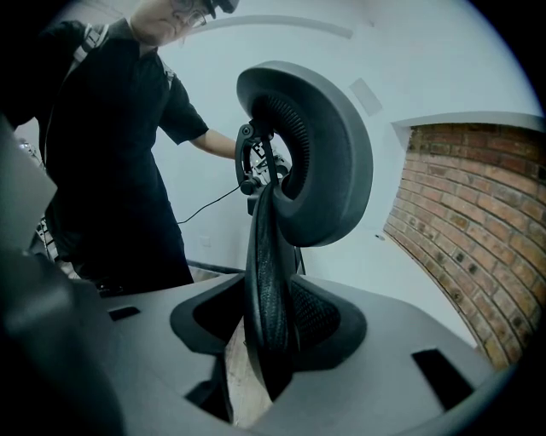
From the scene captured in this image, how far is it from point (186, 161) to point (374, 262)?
4.255 ft

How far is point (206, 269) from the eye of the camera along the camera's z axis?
3.909 ft

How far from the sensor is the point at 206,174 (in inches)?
33.50

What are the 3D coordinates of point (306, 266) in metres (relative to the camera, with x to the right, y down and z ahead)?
(0.130, 0.185, 0.437)

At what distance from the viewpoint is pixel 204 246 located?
1.091 meters

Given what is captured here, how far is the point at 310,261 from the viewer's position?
0.460 metres

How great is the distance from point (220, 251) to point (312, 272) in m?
0.909

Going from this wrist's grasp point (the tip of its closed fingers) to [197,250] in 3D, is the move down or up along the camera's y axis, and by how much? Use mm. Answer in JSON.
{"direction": "down", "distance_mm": 287}

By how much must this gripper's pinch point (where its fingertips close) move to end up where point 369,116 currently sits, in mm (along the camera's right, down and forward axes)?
(627, -676, 460)

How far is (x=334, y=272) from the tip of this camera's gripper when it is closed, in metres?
0.412

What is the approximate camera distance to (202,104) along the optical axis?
0.676m

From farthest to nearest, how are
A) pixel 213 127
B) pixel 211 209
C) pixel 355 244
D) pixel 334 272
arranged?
pixel 211 209
pixel 213 127
pixel 355 244
pixel 334 272

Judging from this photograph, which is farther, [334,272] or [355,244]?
[355,244]

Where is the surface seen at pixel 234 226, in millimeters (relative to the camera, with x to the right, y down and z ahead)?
(-278, 81, 963)

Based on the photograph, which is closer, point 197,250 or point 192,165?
point 192,165

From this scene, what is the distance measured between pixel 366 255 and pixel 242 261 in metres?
0.956

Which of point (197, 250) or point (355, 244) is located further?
point (197, 250)

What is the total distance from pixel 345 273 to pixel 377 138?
79.2 cm

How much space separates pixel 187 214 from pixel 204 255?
43.6 centimetres

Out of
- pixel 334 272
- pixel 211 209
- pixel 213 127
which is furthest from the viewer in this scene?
pixel 211 209

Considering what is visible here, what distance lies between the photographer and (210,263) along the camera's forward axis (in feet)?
3.846

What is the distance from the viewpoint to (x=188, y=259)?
119.4cm

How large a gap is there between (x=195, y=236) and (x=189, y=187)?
1.431 feet

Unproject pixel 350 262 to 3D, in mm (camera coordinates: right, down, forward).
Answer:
(318, 189, 452)

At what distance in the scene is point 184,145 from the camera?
2.593 ft

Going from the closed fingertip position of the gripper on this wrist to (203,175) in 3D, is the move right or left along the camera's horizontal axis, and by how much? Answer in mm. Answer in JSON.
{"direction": "left", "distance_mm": 480}

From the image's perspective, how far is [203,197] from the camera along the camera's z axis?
3.008 feet
